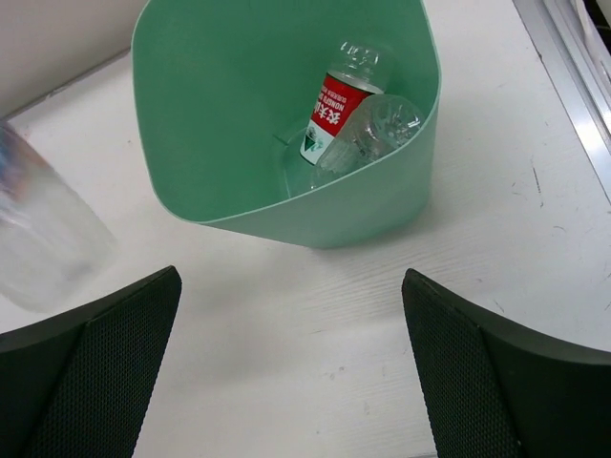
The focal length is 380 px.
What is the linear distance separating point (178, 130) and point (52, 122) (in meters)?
0.55

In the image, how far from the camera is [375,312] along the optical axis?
44.8cm

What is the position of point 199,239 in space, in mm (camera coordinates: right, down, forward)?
(-156, 6, 547)

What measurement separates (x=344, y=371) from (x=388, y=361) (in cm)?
5.5

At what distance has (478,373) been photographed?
0.08m

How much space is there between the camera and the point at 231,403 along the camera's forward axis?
0.49 m

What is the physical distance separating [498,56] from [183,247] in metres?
0.49

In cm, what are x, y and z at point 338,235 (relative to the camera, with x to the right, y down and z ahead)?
(3.3, 0.0, 37.8)

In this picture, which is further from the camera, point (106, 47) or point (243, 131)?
point (106, 47)

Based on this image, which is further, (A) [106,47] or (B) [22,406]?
(A) [106,47]

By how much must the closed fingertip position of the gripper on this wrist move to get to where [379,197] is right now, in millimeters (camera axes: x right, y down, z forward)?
(61, -44, 131)

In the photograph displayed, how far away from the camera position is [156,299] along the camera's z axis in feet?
0.42

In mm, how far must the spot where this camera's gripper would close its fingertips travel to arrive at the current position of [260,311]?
363

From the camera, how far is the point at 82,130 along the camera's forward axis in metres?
0.67

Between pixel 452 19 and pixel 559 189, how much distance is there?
0.25 metres

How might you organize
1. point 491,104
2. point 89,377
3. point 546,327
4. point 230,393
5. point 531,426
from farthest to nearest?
point 230,393 > point 491,104 > point 546,327 > point 89,377 > point 531,426

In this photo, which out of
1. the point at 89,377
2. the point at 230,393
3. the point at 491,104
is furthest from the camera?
the point at 230,393

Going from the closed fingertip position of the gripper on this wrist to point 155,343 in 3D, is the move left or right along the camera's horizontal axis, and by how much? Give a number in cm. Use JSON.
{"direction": "left", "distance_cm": 4.5}

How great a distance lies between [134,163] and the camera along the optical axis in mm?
612

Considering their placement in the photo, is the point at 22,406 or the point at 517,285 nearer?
the point at 22,406

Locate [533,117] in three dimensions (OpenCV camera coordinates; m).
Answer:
(0.260, -0.134, 0.423)

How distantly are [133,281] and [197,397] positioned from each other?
203mm

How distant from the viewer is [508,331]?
3.39 inches

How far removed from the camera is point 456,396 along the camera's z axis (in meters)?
0.10

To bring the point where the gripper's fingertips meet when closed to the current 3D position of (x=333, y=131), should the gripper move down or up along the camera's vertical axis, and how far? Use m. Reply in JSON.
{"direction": "up", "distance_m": 0.122}

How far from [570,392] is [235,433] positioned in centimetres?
50.6

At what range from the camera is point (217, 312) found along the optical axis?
519mm
